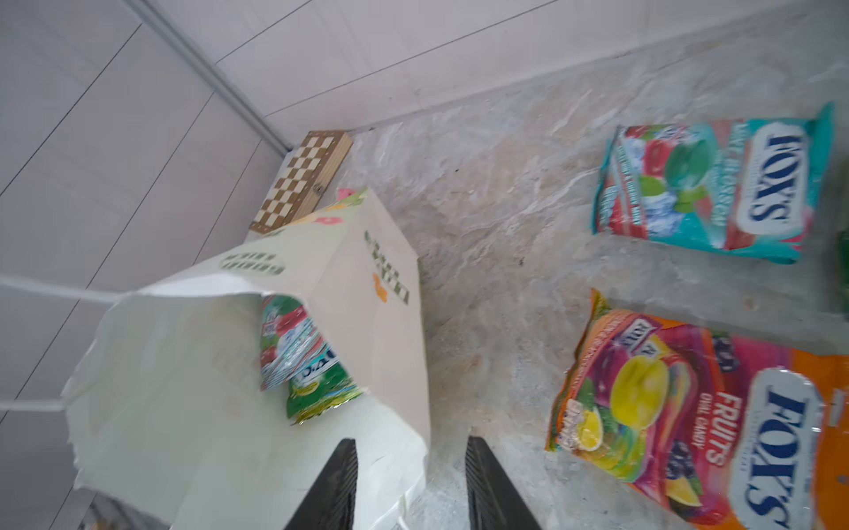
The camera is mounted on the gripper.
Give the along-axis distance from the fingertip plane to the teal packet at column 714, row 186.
0.194 meters
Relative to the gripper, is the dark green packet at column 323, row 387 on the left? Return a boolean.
true
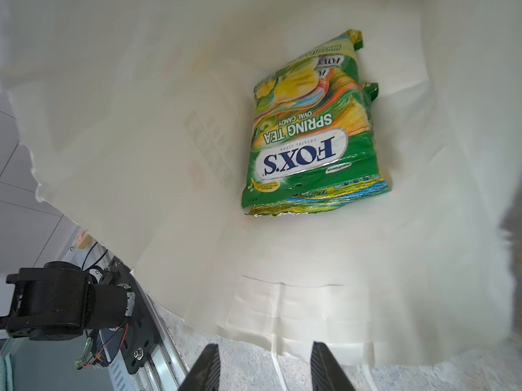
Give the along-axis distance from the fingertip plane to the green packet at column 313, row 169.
0.165 meters
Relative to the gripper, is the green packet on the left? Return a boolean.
false
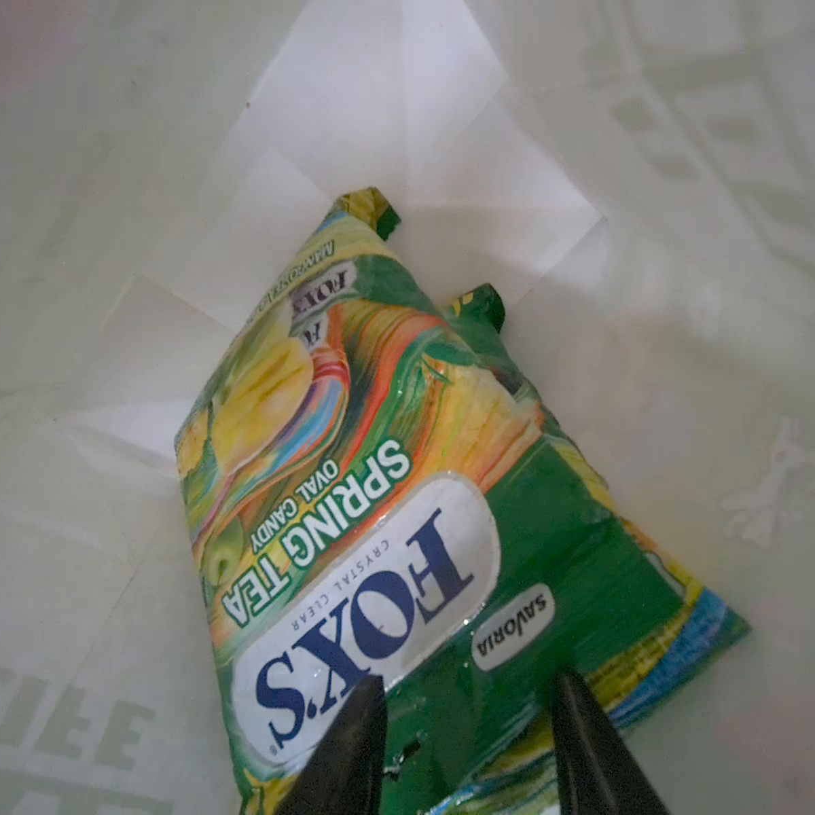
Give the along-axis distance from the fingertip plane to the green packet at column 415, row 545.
0.026 meters
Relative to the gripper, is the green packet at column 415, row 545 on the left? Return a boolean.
true
